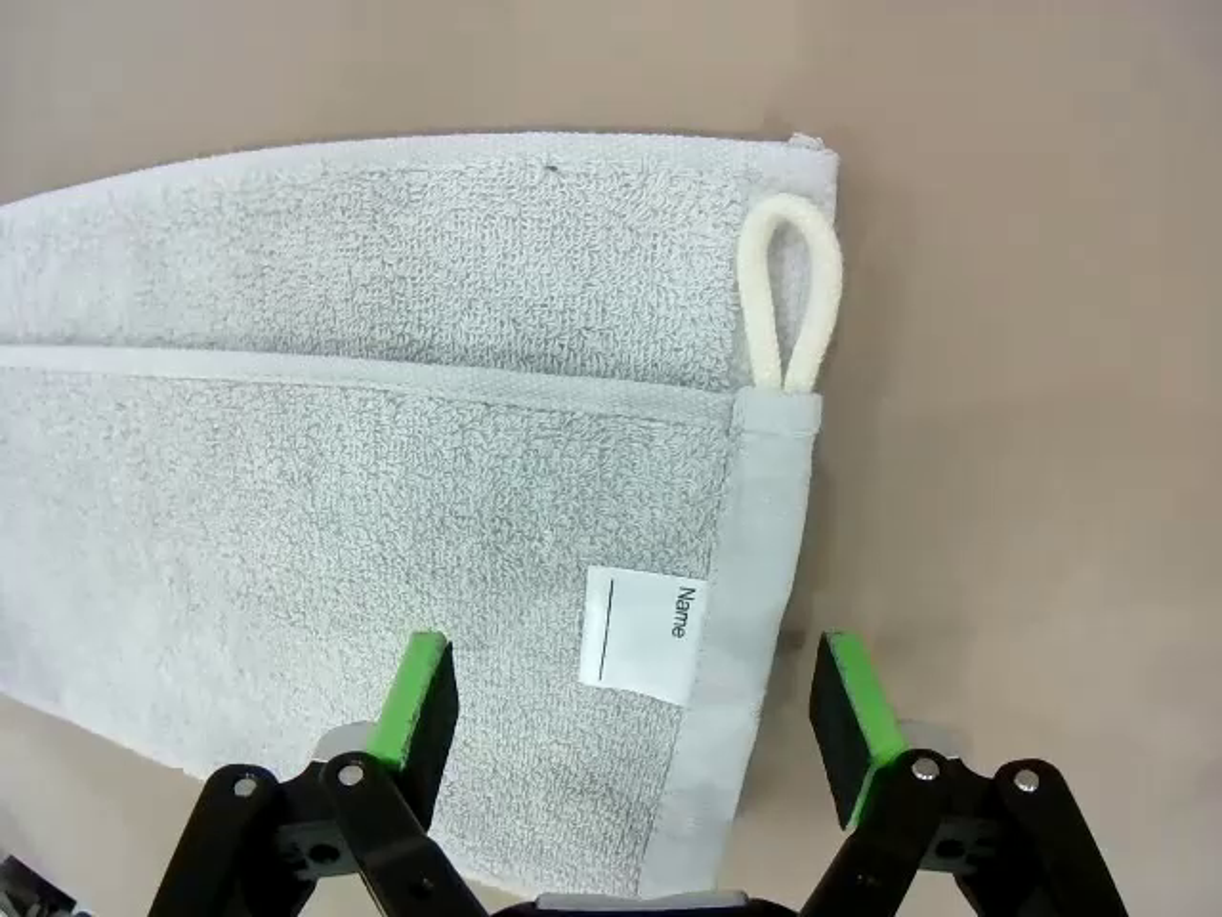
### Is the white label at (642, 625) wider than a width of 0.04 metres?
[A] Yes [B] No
B

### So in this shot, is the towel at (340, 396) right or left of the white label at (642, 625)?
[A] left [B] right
A

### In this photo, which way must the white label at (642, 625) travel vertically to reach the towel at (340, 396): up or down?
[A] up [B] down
A

